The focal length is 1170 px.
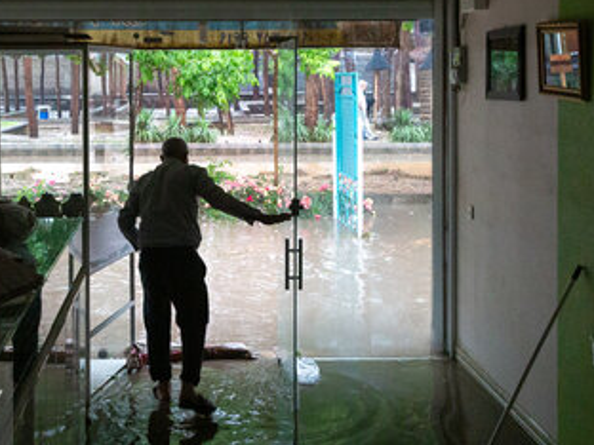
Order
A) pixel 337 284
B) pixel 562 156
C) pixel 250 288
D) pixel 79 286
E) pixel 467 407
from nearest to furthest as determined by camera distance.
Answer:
pixel 79 286 → pixel 562 156 → pixel 467 407 → pixel 337 284 → pixel 250 288

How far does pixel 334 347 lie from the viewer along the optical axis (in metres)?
8.29

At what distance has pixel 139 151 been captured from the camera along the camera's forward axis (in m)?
12.7

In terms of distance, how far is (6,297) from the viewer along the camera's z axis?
3257mm

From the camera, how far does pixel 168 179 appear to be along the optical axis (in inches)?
259

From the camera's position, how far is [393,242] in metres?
11.1

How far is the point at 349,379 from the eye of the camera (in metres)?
7.64

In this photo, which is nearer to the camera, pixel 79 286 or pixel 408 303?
pixel 79 286

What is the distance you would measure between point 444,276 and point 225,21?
2.28 meters

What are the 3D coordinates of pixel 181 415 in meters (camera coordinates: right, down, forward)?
(-0.65, 1.09, 6.60)

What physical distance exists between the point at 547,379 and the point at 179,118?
7.75 metres

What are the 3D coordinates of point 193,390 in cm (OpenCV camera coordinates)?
(-60, 97, 673)

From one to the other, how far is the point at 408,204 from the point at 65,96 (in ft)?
21.3

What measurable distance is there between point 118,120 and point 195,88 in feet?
15.5

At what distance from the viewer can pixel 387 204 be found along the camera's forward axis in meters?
12.4

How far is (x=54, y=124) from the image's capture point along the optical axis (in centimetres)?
639

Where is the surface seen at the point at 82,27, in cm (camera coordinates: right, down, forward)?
(-143, -131, 775)

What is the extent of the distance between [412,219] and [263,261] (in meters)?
1.55

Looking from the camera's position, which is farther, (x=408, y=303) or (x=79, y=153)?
(x=408, y=303)

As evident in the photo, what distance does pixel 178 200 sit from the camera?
6.57m

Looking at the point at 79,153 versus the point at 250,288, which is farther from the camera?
the point at 250,288

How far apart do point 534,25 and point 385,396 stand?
7.83 feet

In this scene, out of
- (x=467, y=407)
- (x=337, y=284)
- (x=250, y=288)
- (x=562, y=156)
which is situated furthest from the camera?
(x=250, y=288)
